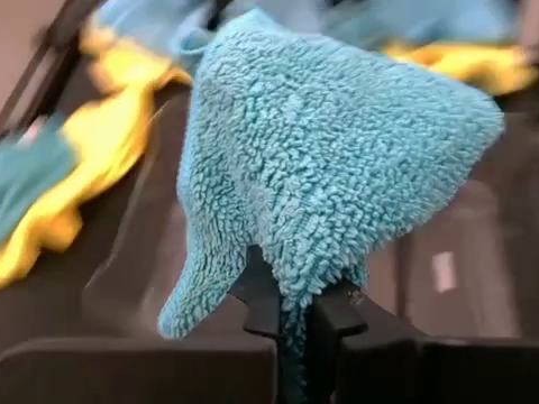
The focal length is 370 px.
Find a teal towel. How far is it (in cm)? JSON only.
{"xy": [337, 140], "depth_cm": 9.6}
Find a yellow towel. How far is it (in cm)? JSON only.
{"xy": [104, 130], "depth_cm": 54.0}
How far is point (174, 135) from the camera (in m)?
0.551
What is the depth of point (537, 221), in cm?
41.2
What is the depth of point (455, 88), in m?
0.100
